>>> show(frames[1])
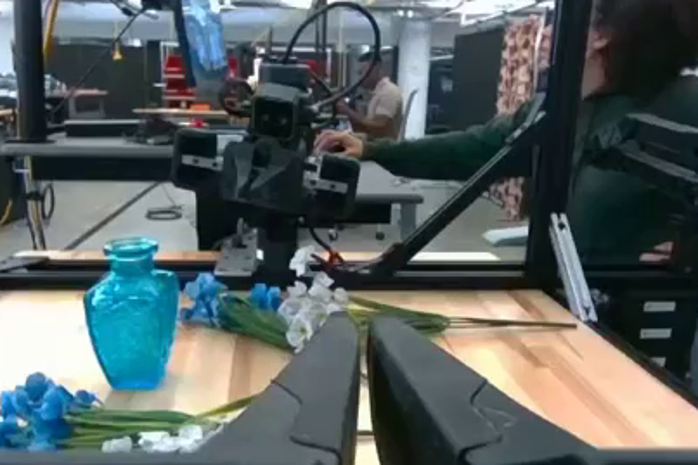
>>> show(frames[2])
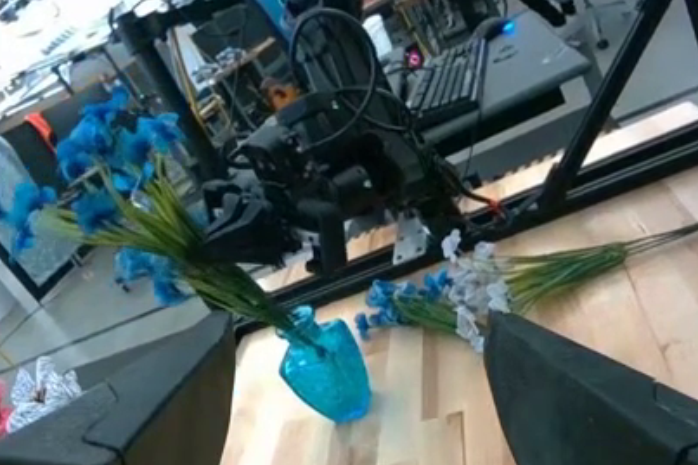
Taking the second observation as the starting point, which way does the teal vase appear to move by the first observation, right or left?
left
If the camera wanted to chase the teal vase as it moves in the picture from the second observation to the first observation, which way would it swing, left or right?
left
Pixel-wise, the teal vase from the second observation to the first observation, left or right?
left
